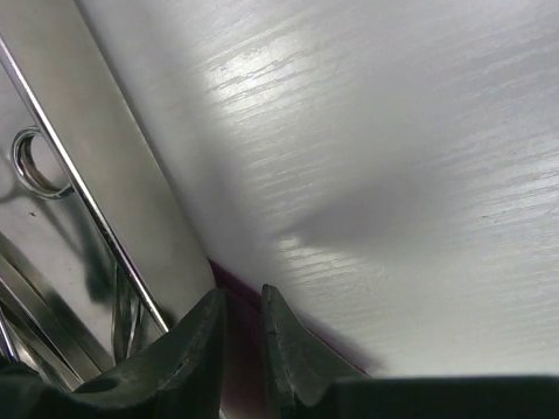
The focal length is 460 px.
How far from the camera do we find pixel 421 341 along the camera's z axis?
167 mm

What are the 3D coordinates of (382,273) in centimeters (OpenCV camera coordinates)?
(3.5, 2.2, 16.0)

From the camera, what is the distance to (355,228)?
0.16m

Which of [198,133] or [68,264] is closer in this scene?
[198,133]

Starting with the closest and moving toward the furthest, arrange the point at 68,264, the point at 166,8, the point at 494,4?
1. the point at 494,4
2. the point at 166,8
3. the point at 68,264

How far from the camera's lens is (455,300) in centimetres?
15.7

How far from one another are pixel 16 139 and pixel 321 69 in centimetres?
11.4

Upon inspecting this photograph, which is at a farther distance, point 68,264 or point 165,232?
point 68,264

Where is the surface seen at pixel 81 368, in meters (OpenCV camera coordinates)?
(-0.094, 0.075, 0.209)

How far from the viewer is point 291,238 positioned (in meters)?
0.16

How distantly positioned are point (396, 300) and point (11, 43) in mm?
140

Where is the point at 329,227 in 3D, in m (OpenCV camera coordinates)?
(0.017, 0.006, 0.159)

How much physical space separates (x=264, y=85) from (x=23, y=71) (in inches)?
2.65

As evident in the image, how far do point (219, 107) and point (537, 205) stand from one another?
10.2 cm

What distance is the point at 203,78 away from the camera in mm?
150

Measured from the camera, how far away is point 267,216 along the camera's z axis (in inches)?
6.42

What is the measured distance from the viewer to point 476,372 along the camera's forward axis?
0.542ft

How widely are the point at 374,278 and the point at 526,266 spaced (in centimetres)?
4.8

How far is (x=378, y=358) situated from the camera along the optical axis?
0.17 meters

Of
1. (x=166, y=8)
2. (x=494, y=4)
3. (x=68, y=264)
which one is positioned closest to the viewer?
(x=494, y=4)

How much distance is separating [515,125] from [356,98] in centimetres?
4.5

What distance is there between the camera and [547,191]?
13.7 cm

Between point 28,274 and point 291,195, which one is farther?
point 28,274
